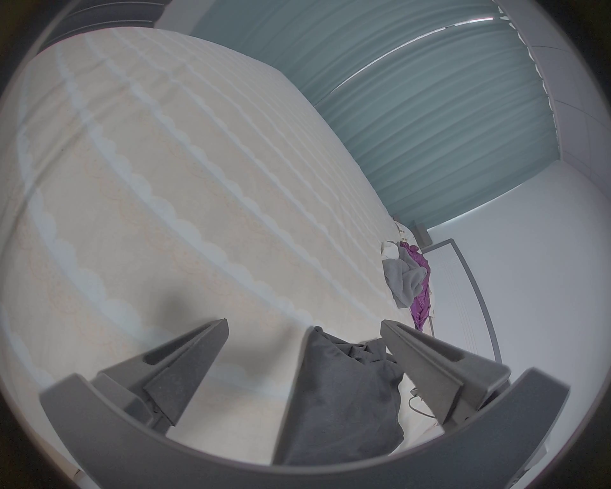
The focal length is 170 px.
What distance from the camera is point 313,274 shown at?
0.709 ft

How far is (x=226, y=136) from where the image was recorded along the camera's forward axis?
18.8 cm

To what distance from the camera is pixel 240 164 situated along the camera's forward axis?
0.191 metres

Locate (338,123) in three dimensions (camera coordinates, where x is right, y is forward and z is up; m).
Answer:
(0.282, 1.201, 1.026)

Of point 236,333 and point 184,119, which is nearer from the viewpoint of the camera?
point 236,333

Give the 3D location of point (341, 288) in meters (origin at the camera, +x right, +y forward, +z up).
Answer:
(0.058, 0.257, -0.069)

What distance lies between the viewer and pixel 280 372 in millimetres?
126

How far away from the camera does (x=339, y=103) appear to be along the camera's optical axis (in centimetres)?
108.7

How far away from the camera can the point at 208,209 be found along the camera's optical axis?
5.42 inches

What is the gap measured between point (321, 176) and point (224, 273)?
0.340m

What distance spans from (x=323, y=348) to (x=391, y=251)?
0.485 metres

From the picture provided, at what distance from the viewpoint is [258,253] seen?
0.164 meters

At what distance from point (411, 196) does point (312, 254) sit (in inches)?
66.29

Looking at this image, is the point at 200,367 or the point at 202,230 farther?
the point at 202,230

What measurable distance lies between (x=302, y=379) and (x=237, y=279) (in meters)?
0.111

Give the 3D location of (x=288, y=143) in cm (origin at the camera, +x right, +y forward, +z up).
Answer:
(-3.5, 32.5, 22.0)

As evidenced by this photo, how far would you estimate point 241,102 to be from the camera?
0.816 ft

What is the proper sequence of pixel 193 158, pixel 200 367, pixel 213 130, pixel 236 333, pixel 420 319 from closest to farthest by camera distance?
pixel 200 367 → pixel 236 333 → pixel 193 158 → pixel 213 130 → pixel 420 319

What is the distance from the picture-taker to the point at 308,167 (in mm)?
347

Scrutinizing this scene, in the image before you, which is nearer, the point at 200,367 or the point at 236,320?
the point at 200,367

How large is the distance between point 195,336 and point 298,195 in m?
0.241

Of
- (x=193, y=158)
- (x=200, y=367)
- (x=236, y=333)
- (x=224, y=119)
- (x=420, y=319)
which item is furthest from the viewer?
(x=420, y=319)

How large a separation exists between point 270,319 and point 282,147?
29.8 cm
